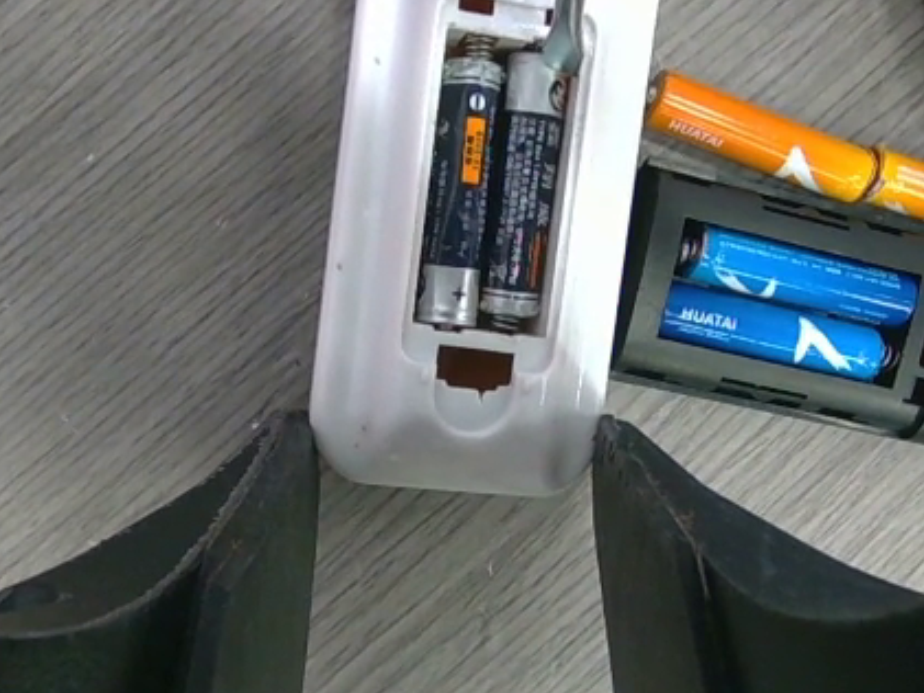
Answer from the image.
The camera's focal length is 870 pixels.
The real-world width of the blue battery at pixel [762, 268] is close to 1.0cm.
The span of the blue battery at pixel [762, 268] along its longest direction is 4.5cm.
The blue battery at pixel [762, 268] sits 15.0cm from the camera.
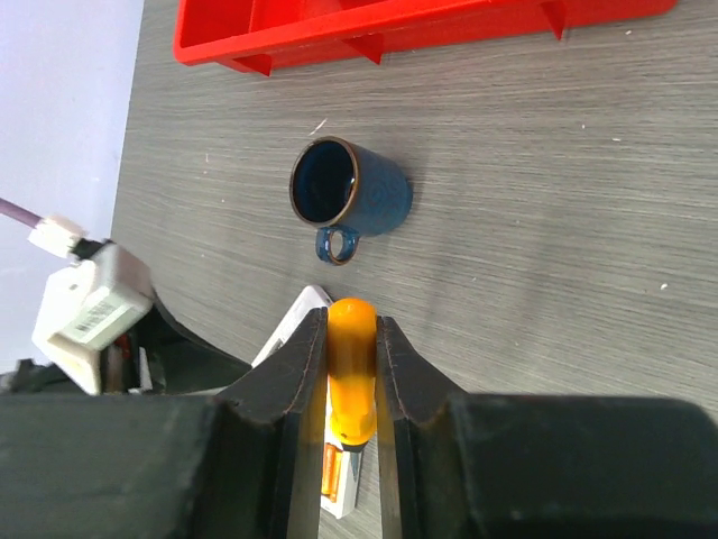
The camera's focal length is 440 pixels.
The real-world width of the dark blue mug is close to 7.8cm.
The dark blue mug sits 34.3cm from the camera.
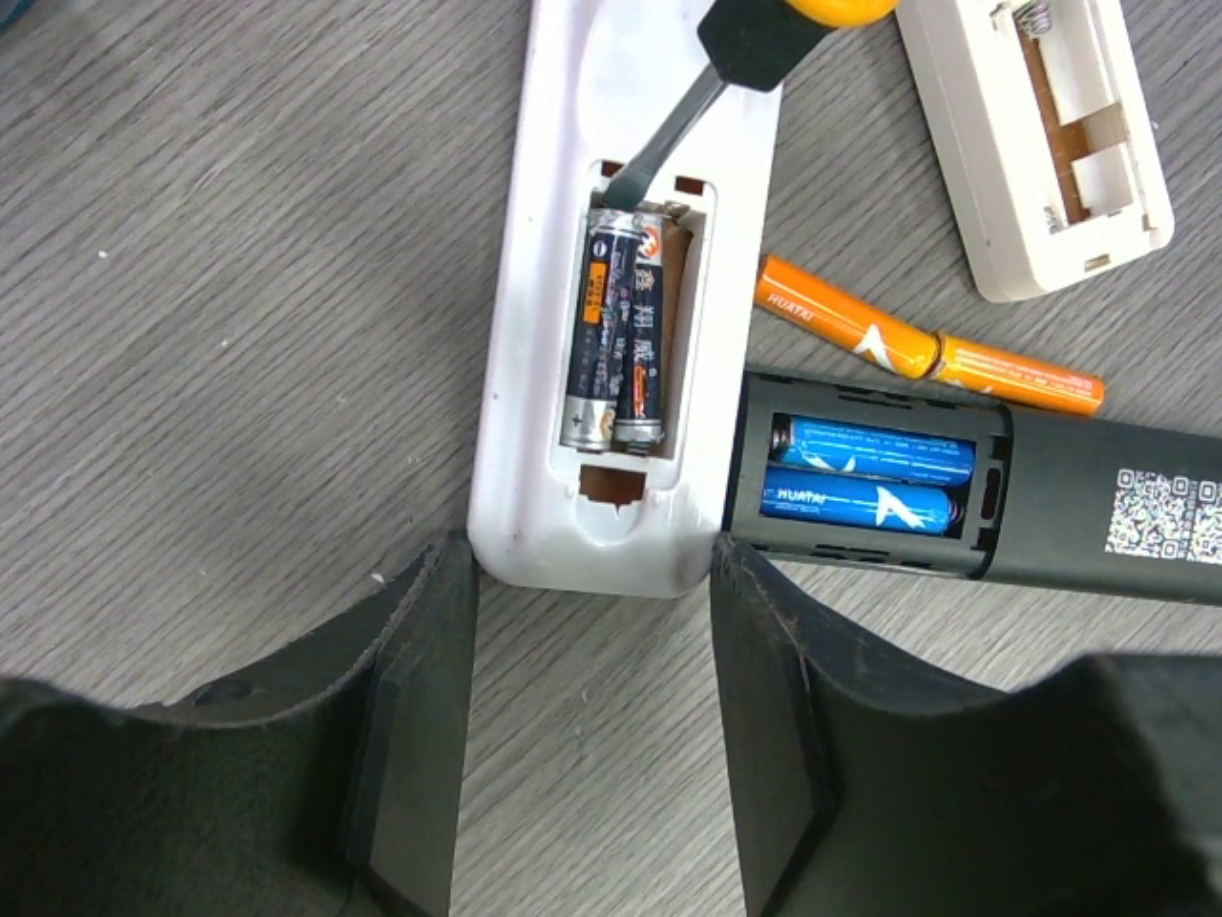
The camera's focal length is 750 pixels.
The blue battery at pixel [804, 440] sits 15.1cm from the camera.
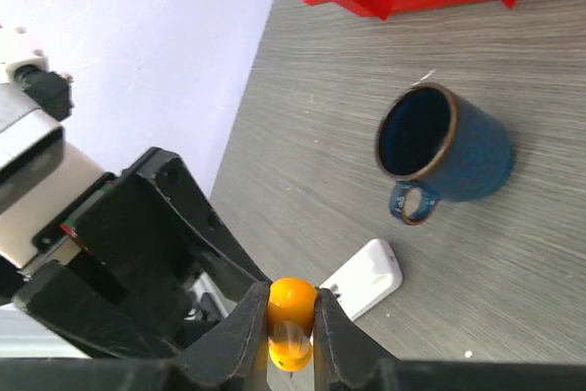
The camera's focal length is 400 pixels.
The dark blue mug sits 22.7cm from the camera.
